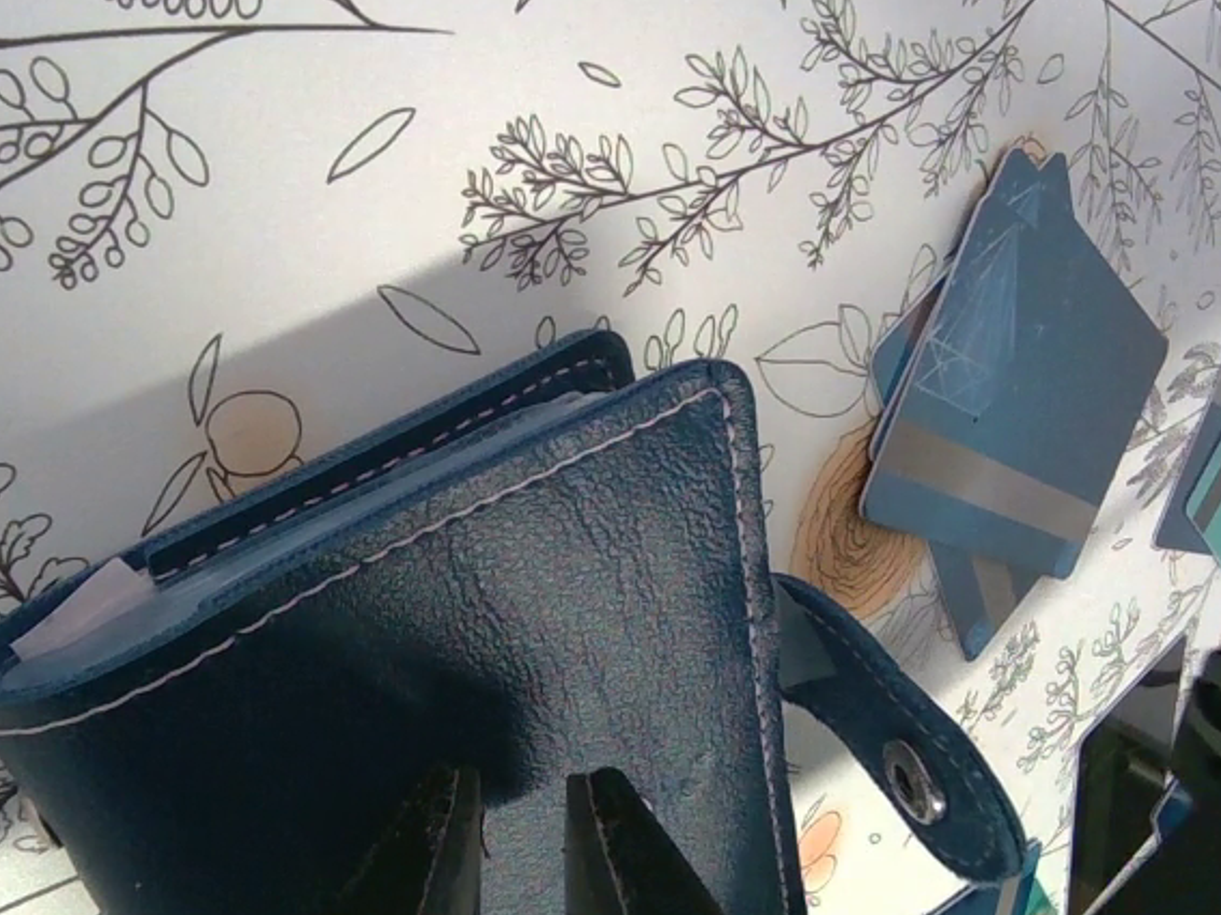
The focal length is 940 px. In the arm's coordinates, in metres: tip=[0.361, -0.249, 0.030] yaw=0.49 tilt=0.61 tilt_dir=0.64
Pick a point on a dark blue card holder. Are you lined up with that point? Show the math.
Dark blue card holder: pixel (539, 590)
Going straight down, the gripper lands at: (516, 807)
Error right in the image: about 0.003 m
Error up in the image: about 0.025 m
Image right, in the arm's axes = (cos(yaw), sin(yaw)) = (cos(0.49), sin(0.49)) = (0.882, 0.471)
Image up, in the arm's axes = (-sin(yaw), cos(yaw)) = (-0.471, 0.882)
Move = error right * image right + error up * image up = 0.003 * (0.882, 0.471) + 0.025 * (-0.471, 0.882) = (-0.009, 0.023) m
New position = tip + move = (0.361, -0.249) + (-0.009, 0.023) = (0.352, -0.226) m
Length of the move = sqrt((-0.009)^2 + 0.023^2) = 0.025 m
Lined up (within 0.02 m)? 0.025 >= 0.02, so no
